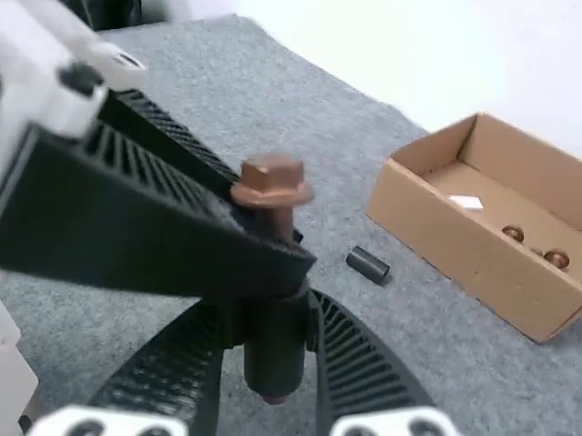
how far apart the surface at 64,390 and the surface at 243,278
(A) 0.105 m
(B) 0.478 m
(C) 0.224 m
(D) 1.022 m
(C) 0.224 m
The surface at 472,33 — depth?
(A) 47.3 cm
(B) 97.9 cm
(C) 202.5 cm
(A) 47.3 cm
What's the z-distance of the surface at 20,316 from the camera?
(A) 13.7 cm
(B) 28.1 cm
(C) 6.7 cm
(B) 28.1 cm
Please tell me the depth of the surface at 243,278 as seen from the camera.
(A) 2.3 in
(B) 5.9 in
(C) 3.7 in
(C) 3.7 in
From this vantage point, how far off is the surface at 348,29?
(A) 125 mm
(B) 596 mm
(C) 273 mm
(B) 596 mm
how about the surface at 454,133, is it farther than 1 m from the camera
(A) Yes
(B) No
(B) No
